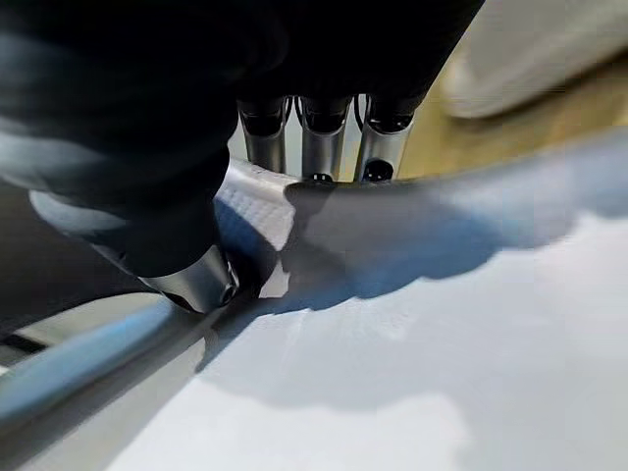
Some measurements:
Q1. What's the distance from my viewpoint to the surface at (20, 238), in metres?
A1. About 0.101 metres

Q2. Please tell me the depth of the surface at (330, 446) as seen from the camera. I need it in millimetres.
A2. About 65 millimetres

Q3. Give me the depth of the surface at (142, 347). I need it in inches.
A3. About 3.8 inches

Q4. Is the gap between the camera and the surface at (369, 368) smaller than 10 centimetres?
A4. Yes

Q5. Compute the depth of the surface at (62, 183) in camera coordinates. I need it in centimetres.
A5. About 5.1 centimetres

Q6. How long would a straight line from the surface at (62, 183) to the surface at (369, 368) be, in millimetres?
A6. About 73 millimetres

